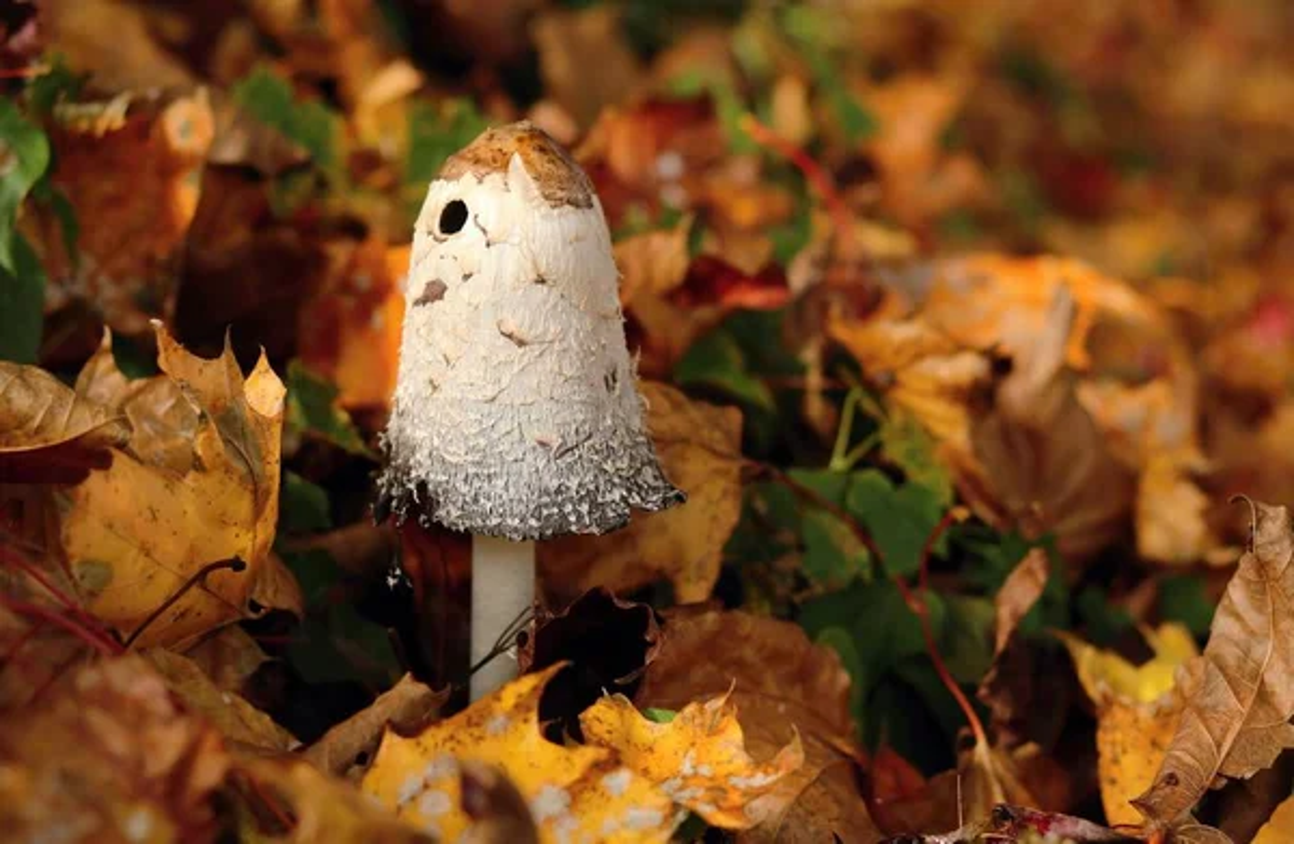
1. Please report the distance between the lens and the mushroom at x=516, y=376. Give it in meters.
0.40 m
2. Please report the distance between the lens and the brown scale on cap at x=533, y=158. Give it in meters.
0.40 m
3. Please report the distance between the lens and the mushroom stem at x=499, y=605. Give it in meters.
0.44 m
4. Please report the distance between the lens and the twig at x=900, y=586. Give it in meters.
0.50 m
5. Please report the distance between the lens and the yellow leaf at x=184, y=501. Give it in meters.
0.41 m
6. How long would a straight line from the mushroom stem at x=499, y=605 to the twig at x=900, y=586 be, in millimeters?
109 mm
